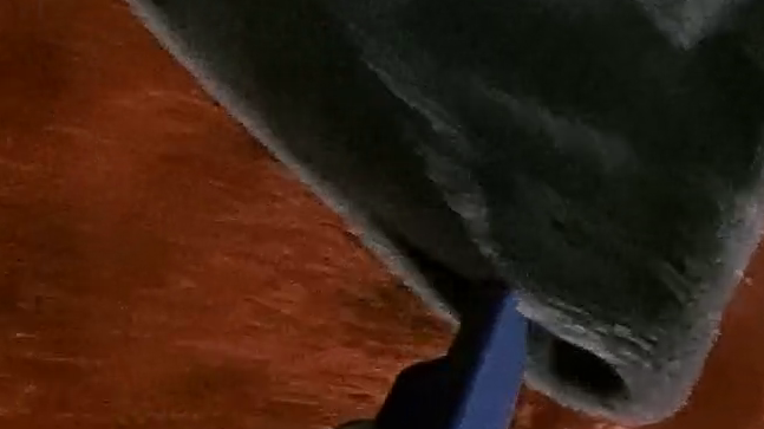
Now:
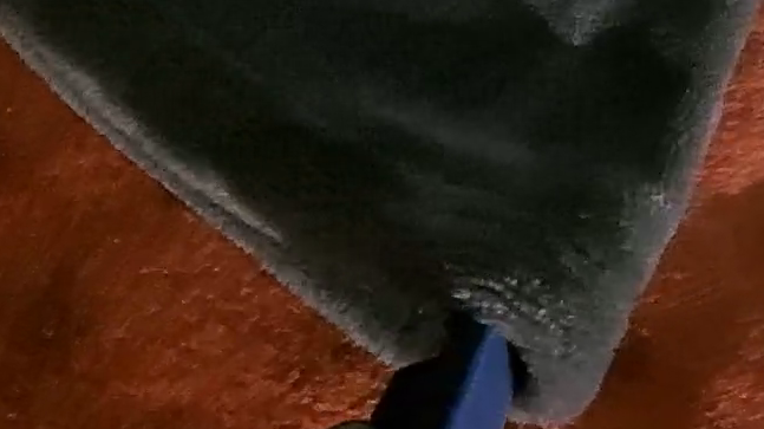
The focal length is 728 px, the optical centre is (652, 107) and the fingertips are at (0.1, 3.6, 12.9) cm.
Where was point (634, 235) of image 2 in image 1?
[728, 247]
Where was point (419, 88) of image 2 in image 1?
[529, 73]
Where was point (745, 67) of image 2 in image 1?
out of view
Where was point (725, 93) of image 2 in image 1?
out of view
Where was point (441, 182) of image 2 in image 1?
[543, 170]
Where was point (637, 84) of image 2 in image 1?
[734, 92]
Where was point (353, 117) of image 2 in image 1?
[463, 96]
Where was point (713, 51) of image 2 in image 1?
out of view
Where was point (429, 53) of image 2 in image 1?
[540, 39]
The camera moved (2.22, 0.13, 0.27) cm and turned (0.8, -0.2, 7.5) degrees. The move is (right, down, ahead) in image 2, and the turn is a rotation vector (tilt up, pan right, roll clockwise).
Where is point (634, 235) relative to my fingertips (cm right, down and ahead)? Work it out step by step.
Match in image 1: (728, 247)
Lens distortion: small
Corrected for the turn = (728, 247) rotated by (-0.8, 0.2, -7.5) degrees = (749, 246)
Shift in x = 749 - 634 = 115 px
Pixels from centre = 749 - 652 = 97 px
Depth = (focal length * move right - pixels from centre * move ahead) / shift = (728 * 2.22 - 97 * 0.27) / 115 = (1616.16 - 26.19) / 115 = 1589.97 / 115 = 13.8 cm
Right of the camera = (x - centre x) * depth / focal length = (634 - 652) * 13.8 / 728 = -0.3 cm
Down from the camera = (y - centre y) * depth / focal length = (235 - 107) * 13.8 / 728 = 2.4 cm
Offset = (right, down, depth) - fingertips = (-0.3, 2.4, 13.8) - (0.1, 3.6, 12.9) = (-0.4, -1.2, 0.9) cm
Between the fingers? maybe
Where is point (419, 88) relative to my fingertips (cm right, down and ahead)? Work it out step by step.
Match in image 1: (529, 73)
Lens distortion: small
Corrected for the turn = (529, 73) rotated by (-0.8, 0.2, -7.5) degrees = (529, 99)
Shift in x = 529 - 419 = 110 px
Pixels from centre = 529 - 652 = -123 px
Depth = (focal length * move right - pixels from centre * move ahead) / shift = (728 * 2.22 - (-123) * 0.27) / 110 = (1616.16 - (-33.21)) / 110 = 1649.37 / 110 = 15.0 cm
Right of the camera ~ -5.0 cm
Down from the camera ~ -0.4 cm
Offset = (right, down, depth) - fingertips = (-5.0, -0.4, 15.0) - (0.1, 3.6, 12.9) = (-5.1, -4.0, 2.1) cm
Between the fingers? no
